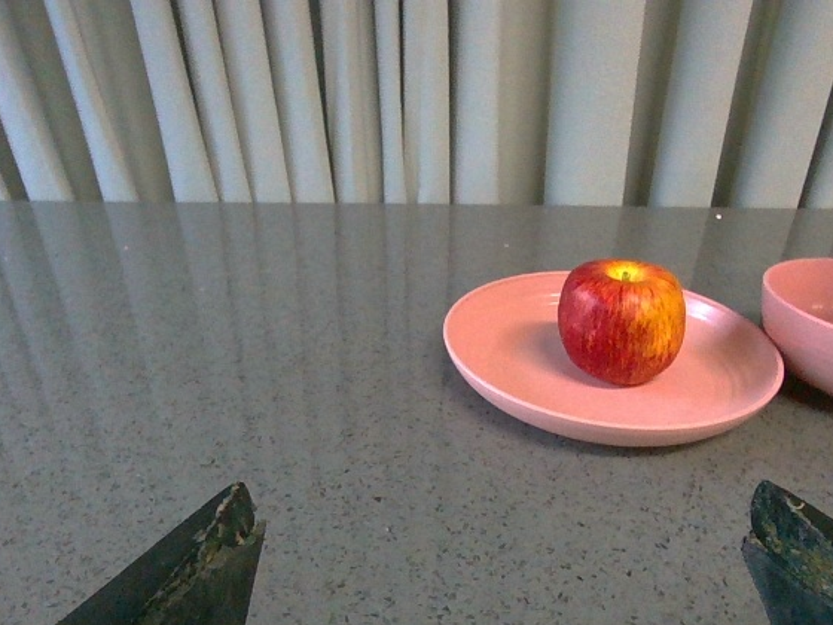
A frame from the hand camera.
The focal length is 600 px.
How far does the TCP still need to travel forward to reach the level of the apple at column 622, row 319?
about 20.3 centimetres
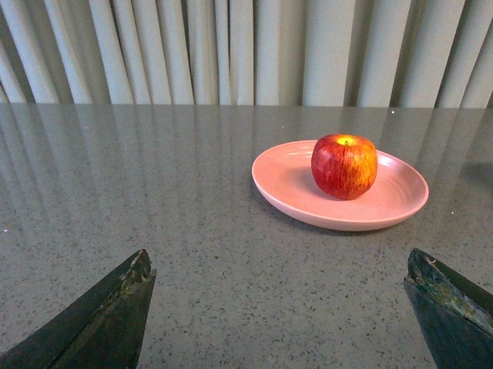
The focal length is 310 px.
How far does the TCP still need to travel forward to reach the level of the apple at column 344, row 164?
about 20.3 centimetres
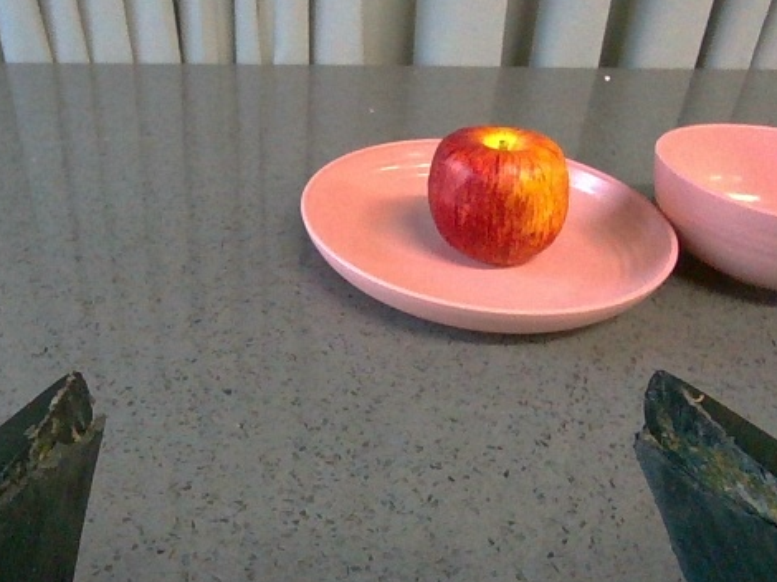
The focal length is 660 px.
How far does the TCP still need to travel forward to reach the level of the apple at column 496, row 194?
about 20.4 centimetres
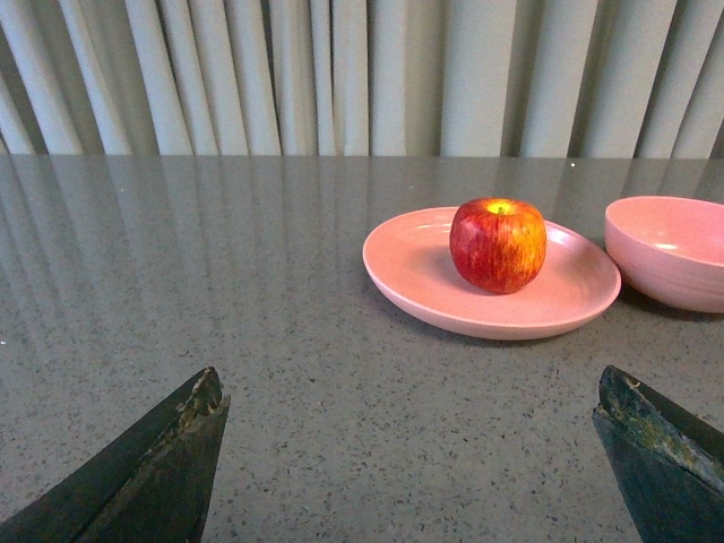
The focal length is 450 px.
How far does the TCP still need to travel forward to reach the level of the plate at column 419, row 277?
about 24.0 centimetres
